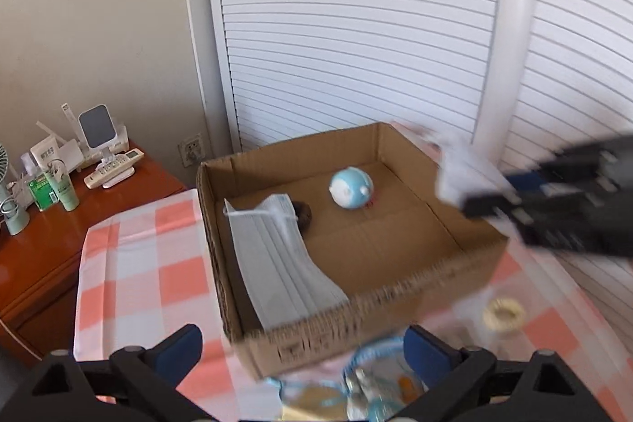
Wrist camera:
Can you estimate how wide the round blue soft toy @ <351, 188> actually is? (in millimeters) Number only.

49

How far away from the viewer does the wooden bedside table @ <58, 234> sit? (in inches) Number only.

20.0

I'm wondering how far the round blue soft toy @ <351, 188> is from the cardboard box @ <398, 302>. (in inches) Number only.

6.2

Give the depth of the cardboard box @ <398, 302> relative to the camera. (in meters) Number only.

0.256

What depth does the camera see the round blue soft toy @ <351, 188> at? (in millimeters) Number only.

369

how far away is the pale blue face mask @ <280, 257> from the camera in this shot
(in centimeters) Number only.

33.0

